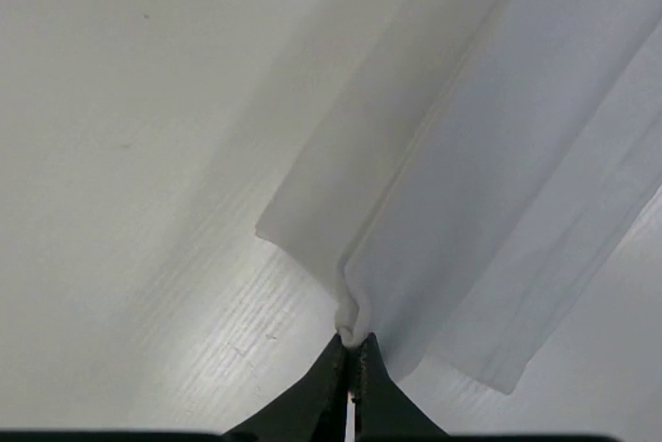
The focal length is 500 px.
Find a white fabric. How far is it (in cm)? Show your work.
Location: (463, 207)
Edges: (387, 30), (635, 212)
Size in the image = √((635 − 387)² + (212 − 30)²) = 308 px
True size ≈ 16.5 cm
Distance from the camera = focal length × true size / size in the image = 500 × 16.5 / 308 = 26.8 cm
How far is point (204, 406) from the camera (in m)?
0.280
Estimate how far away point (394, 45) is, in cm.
25.2
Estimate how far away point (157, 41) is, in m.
0.248
